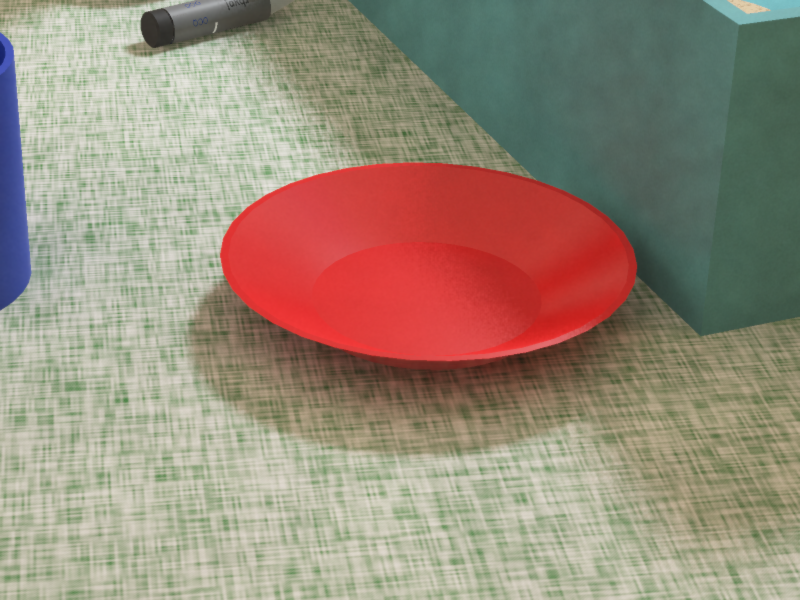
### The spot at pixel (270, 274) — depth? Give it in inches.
27.1 inches

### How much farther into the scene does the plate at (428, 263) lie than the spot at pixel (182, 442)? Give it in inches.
4.0 inches

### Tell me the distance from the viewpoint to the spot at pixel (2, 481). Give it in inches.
23.4 inches

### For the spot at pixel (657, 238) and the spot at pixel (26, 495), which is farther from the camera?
the spot at pixel (657, 238)

